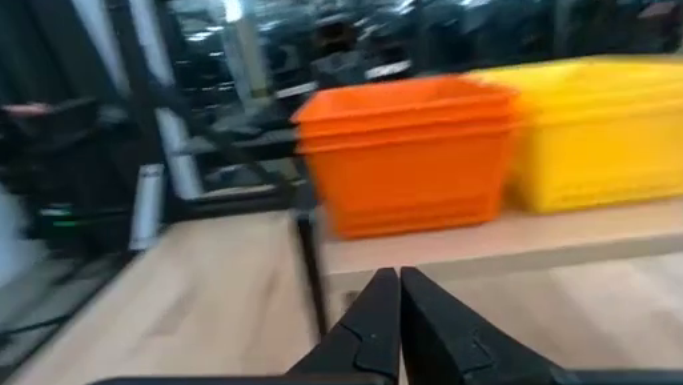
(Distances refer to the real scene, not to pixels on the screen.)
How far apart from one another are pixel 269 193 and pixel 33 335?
442mm

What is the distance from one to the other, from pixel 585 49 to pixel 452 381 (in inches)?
123.98

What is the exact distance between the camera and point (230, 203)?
82.9 cm

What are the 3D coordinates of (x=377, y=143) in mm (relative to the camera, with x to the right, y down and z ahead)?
(18, -24, 213)

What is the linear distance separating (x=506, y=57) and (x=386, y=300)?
3372 mm

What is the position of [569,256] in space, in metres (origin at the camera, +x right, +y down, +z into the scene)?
(0.114, 0.032, 0.208)

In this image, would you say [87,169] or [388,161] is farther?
[87,169]

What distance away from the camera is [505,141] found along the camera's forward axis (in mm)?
213

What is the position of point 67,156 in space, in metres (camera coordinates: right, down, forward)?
(-0.537, -0.070, 0.872)

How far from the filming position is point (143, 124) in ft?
2.508

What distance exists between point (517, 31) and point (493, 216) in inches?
126.50

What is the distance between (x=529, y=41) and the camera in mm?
2995

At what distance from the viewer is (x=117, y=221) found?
2.747 ft

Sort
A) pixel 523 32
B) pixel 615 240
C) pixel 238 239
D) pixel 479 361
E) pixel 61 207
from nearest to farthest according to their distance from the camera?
pixel 479 361, pixel 615 240, pixel 238 239, pixel 61 207, pixel 523 32

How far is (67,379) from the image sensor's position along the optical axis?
1.296 ft

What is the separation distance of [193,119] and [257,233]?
0.811 feet

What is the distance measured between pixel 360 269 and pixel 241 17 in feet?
10.588

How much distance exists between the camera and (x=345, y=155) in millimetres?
217

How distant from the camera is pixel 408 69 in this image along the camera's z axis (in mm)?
570

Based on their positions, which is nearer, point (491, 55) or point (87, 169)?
point (87, 169)

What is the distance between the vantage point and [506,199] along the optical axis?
0.270 m

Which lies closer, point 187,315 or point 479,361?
point 479,361

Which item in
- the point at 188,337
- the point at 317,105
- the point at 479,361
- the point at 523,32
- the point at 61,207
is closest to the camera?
the point at 479,361
